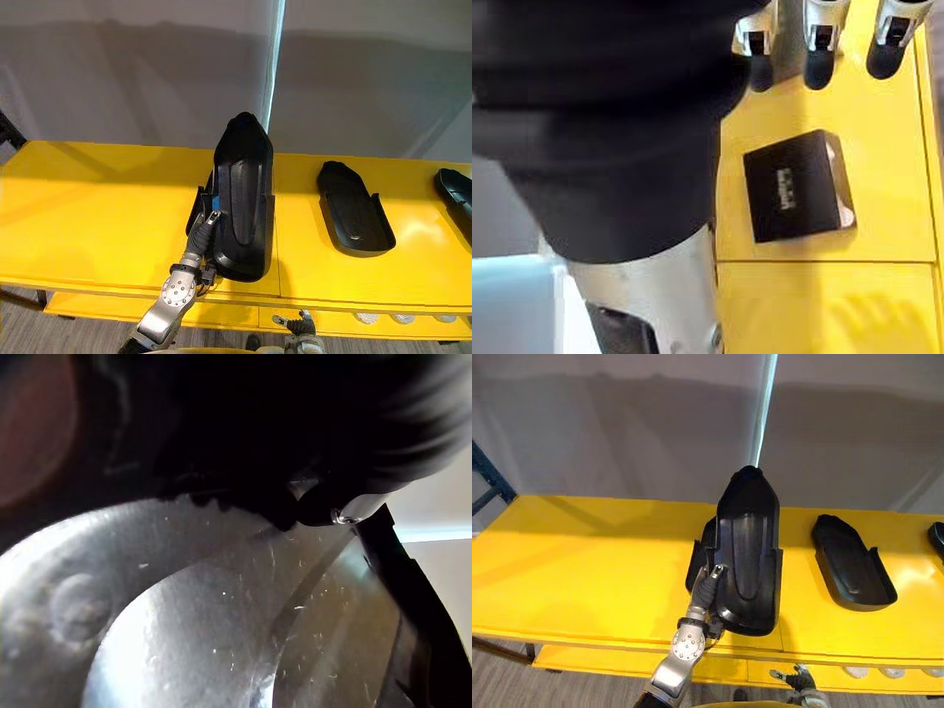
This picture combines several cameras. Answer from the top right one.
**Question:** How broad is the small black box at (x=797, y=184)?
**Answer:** 11.2 centimetres

